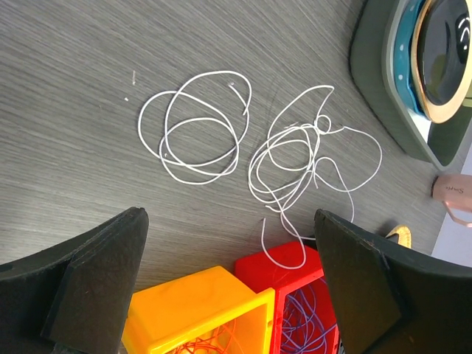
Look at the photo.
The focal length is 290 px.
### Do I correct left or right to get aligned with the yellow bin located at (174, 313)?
left

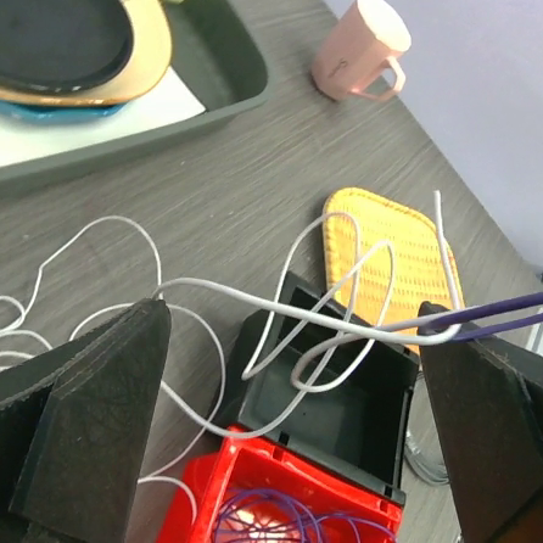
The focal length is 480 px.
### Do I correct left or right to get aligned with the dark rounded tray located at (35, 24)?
left

